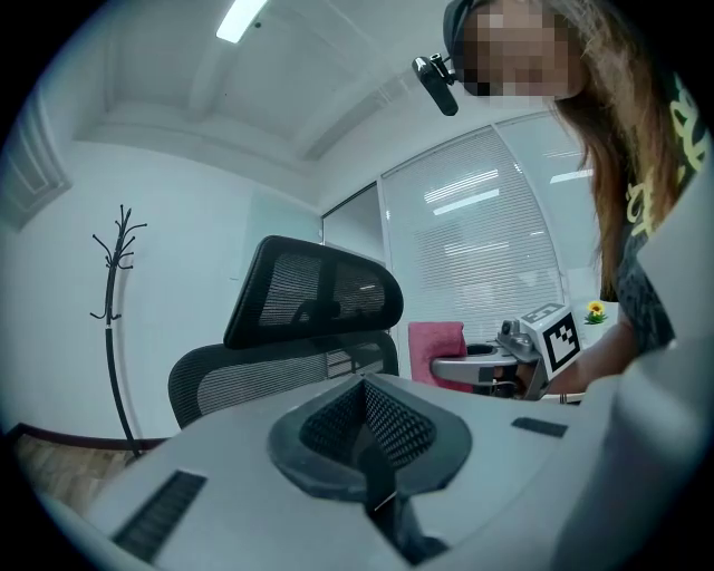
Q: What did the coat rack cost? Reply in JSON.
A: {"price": null, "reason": "The photo can't show what the coat rack cost."}
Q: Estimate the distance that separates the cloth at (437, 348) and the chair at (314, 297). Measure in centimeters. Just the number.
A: 21.2
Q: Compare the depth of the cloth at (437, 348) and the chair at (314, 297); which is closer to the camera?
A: cloth
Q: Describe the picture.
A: A fisheye view of a white-walled office shows a black mesh office chair, a coat rack, a window with blinds, and a long-haired person wearing a head-mounted device and holding a gripper with black-and-white markers.
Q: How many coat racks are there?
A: Just one
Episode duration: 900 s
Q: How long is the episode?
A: The episode lasts 900 s.
